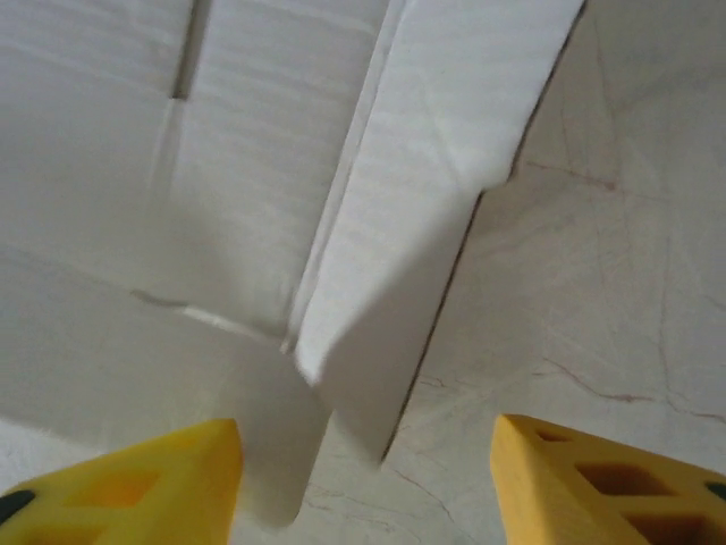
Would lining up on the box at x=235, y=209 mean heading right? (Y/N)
N
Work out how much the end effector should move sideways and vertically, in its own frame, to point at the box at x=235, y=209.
Shift 33 mm left and 37 mm up.
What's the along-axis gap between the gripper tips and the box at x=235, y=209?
That'd be 41 mm.
